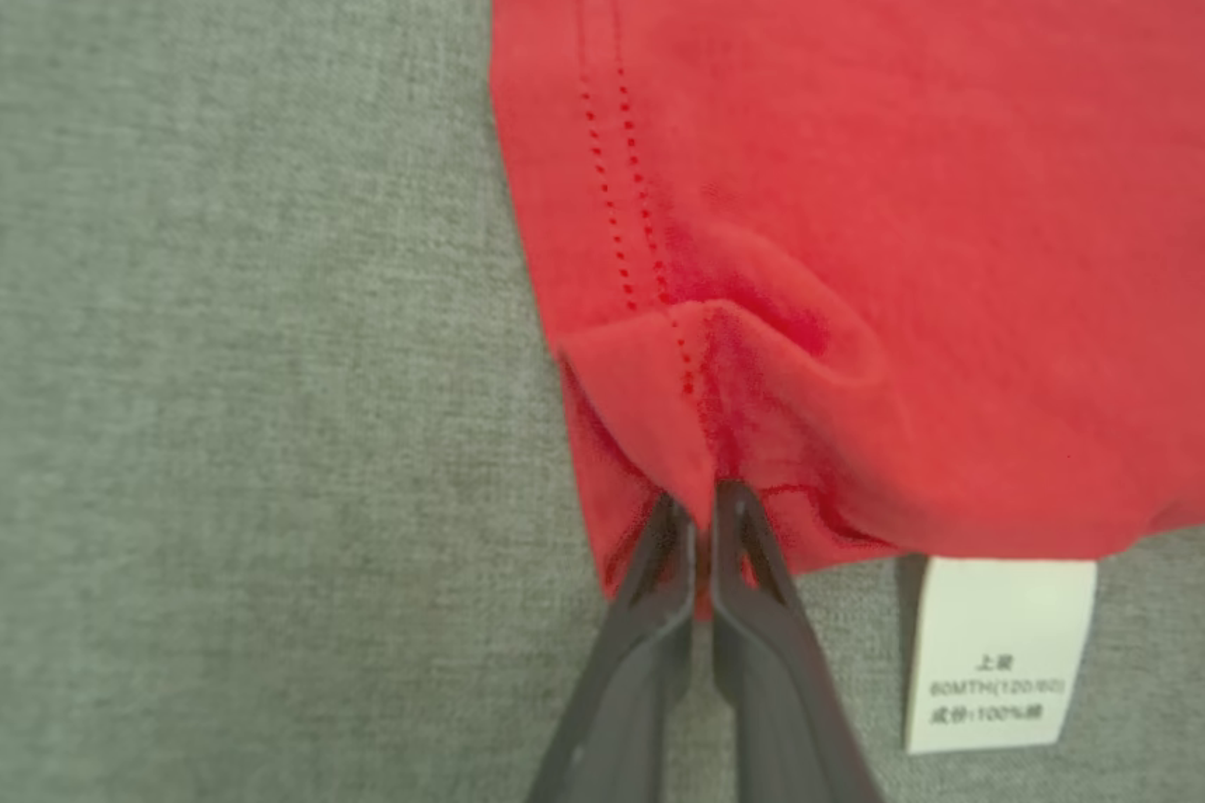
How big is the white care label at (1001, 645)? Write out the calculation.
True size ≈ 2.7 cm
Endpoints: (998, 748), (1004, 560)
Apparent size = sqrt((1004 - 998)^2 + (748 - 560)^2) = 188 px
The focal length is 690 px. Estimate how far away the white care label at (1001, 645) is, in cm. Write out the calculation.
Distance from the camera = focal length * true size / apparent size = 690 * 2.7 / 188 = 9.9 cm
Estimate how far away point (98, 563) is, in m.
0.078
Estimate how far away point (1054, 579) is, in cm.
10.1
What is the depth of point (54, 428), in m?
0.078
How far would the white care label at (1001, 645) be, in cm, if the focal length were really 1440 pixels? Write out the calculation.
Distance from the camera = focal length * true size / apparent size = 1440 * 2.7 / 188 = 20.7 cm
